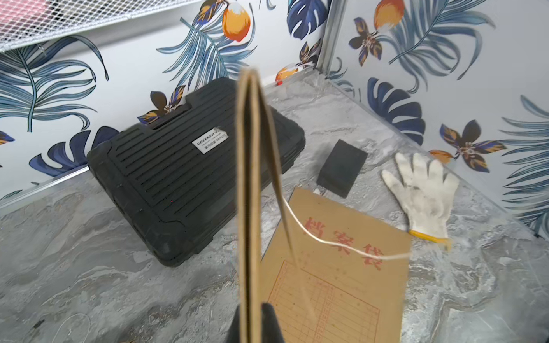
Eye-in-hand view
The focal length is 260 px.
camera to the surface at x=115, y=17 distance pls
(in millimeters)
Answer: Estimated at 313 mm.
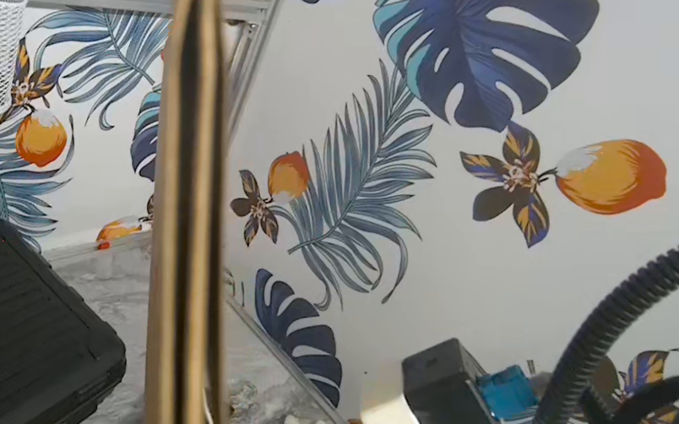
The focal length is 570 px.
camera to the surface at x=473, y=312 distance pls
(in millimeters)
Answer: Estimated at 753 mm.
